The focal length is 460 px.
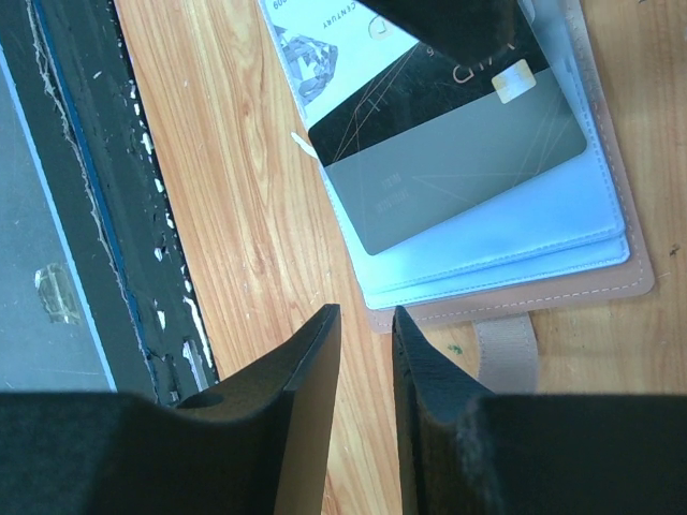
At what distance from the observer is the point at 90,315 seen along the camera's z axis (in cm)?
34.6

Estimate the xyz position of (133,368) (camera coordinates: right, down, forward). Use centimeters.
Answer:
(-14.3, 7.6, 33.0)

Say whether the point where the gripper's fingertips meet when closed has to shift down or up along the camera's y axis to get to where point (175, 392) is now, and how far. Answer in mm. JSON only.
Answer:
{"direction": "down", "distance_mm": 70}

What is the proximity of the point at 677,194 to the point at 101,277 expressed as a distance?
325 mm

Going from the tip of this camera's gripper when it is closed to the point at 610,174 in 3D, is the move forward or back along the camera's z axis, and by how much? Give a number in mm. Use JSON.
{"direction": "back", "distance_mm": 25}

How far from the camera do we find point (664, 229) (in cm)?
12.6

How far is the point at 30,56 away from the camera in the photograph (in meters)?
0.296

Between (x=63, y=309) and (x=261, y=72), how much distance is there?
10.74 inches

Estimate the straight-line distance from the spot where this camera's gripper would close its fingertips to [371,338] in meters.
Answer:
0.056

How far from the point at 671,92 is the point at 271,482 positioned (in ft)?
0.444

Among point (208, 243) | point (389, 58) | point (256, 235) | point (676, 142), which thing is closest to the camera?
point (676, 142)

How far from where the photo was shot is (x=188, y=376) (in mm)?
298

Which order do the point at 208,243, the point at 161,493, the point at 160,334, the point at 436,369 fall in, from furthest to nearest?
the point at 160,334, the point at 208,243, the point at 436,369, the point at 161,493

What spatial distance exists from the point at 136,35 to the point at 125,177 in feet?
0.261

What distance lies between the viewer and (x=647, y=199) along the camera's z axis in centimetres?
12.7

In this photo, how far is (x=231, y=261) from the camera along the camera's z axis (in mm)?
243

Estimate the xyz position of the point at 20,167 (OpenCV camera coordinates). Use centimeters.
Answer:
(-22.8, -6.4, 34.5)

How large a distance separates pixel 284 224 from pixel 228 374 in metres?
0.108

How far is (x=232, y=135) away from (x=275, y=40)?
57 mm

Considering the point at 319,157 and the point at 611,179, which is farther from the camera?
the point at 319,157

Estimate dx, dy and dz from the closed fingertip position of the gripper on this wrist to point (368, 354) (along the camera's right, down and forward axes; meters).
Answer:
(0.005, 0.025, 0.057)

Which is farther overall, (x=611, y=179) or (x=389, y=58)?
(x=389, y=58)

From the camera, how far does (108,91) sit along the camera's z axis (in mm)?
266

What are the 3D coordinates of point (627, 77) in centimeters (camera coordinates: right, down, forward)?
(8.0, -5.1, 12.2)

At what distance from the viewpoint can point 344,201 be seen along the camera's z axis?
17.6 centimetres

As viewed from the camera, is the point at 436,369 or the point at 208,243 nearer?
the point at 436,369

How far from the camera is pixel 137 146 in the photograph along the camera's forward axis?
265 mm
